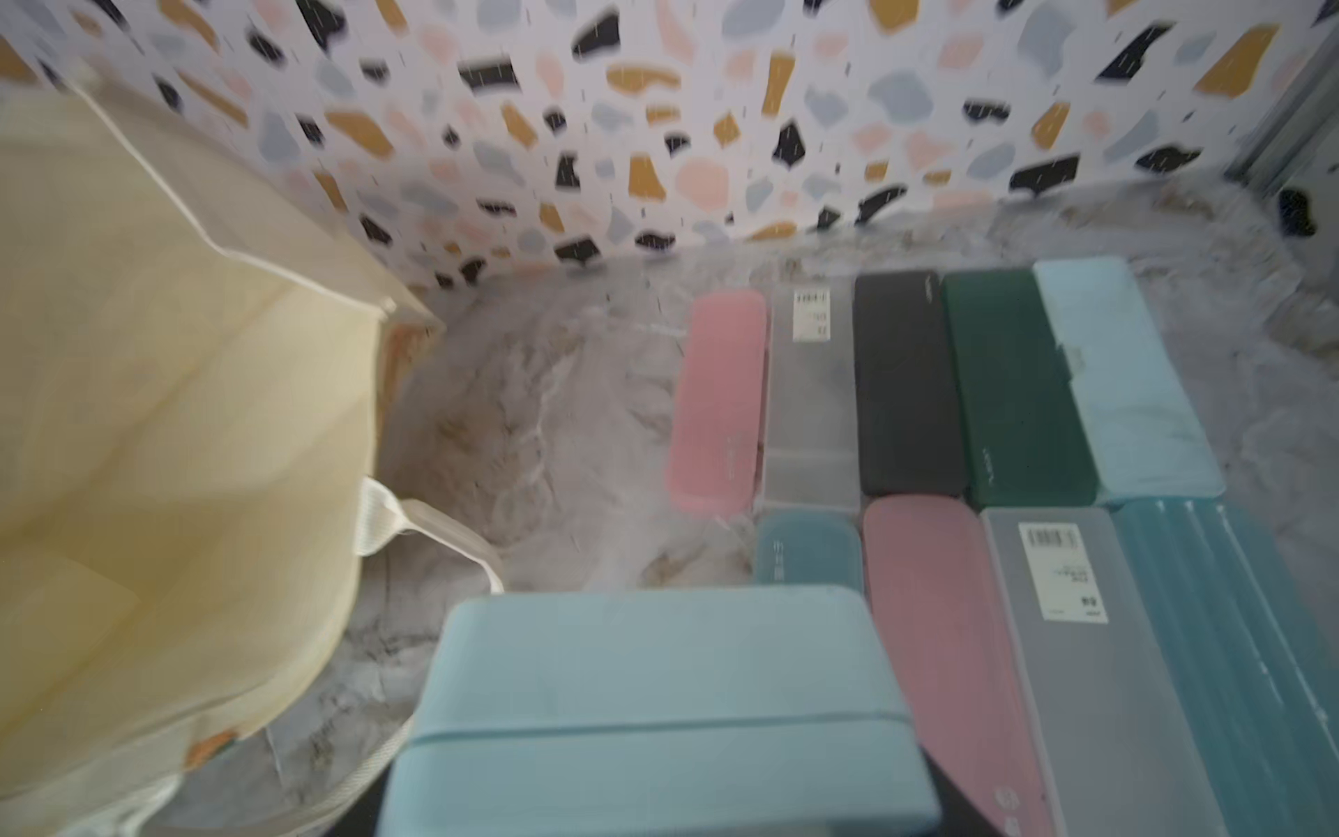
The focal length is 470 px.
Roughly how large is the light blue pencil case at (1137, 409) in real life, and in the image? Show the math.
Real span ≈ 18.6 cm
Endpoints: (1096, 258), (1161, 496)
Span in the image = √((1161 - 1096)² + (496 - 258)²) = 247 px
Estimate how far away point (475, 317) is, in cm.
57.8
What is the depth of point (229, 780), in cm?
37.8
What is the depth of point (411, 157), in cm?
49.9
